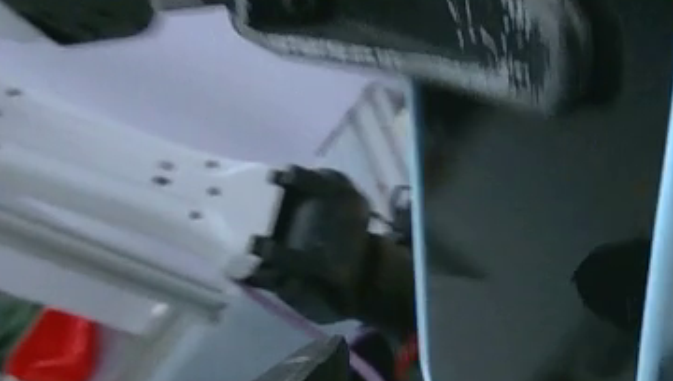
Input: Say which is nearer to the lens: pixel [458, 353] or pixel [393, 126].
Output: pixel [458, 353]
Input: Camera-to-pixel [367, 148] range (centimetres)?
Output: 79.6cm
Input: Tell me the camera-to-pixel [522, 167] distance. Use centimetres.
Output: 13.2cm
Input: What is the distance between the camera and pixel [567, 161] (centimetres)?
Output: 11.9cm
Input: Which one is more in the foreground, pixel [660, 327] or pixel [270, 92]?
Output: pixel [660, 327]
